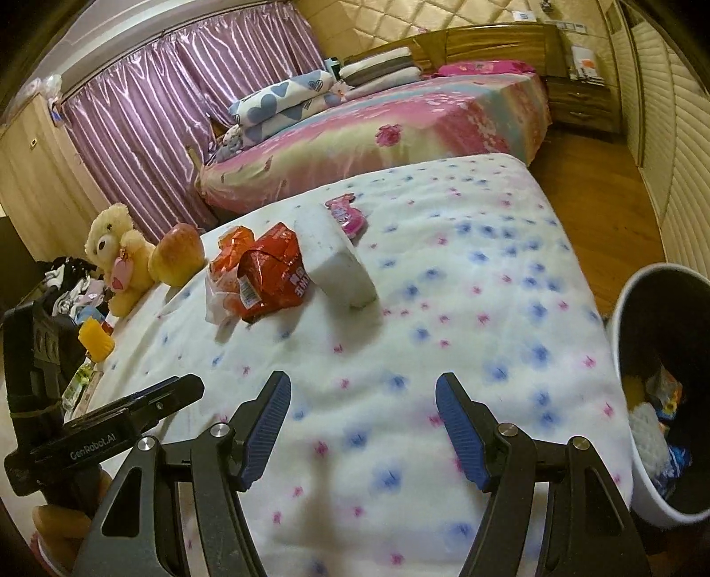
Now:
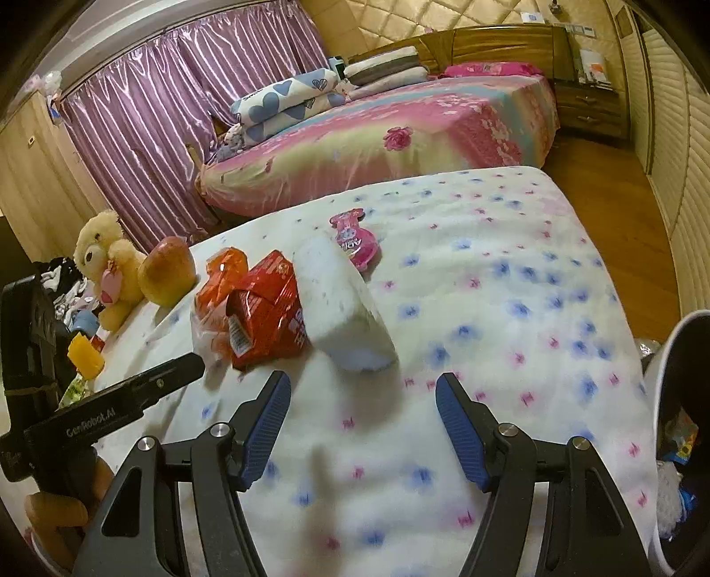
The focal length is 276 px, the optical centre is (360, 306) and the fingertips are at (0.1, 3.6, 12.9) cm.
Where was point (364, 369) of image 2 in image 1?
[352, 306]
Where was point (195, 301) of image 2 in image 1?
[209, 268]
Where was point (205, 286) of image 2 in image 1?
[219, 256]
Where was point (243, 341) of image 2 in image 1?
[251, 296]
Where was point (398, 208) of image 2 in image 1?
[383, 191]
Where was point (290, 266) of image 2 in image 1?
[292, 233]
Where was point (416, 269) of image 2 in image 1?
[395, 234]
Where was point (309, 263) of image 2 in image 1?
[307, 224]
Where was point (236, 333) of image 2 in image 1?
[246, 290]
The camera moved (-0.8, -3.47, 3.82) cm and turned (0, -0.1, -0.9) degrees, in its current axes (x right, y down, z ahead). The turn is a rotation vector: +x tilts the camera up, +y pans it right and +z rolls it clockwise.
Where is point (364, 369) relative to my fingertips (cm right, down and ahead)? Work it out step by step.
In image 1: (352, 306)
Lens distortion: small
With the camera's turn undone = (352, 306) rotated by (0, 0.1, 0.9) degrees = (352, 306)
Parallax in y = 306 - 369 = -63 px
Pixels from centre = 306 - 306 = 0 px
Depth = (focal length · move down - pixels from centre · move ahead) / parallax = (276 · (-3.47) - 0 · 3.82) / (-63) = (-957.72 - 0) / (-63) = -957.72 / (-63) = 15.2 cm
Right of the camera ≈ 0.3 cm
Down from the camera ≈ 3.6 cm
Offset = (right, down, depth) - fingertips = (0.3, 3.6, 15.2) - (0.1, 3.6, 12.9) = (0.2, 0.0, 2.3) cm
Would the fingertips close on that exact spot? no
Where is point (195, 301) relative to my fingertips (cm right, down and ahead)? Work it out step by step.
In image 1: (209, 268)
Lens distortion: too large to triangulate
Depth by eye ≈ 19.8 cm
Right of the camera ≈ -13.7 cm
Down from the camera ≈ -0.4 cm
Offset = (right, down, depth) - fingertips = (-13.7, -0.4, 19.8) - (0.1, 3.6, 12.9) = (-13.8, -4.0, 6.9) cm
Would the fingertips close on that exact spot? no
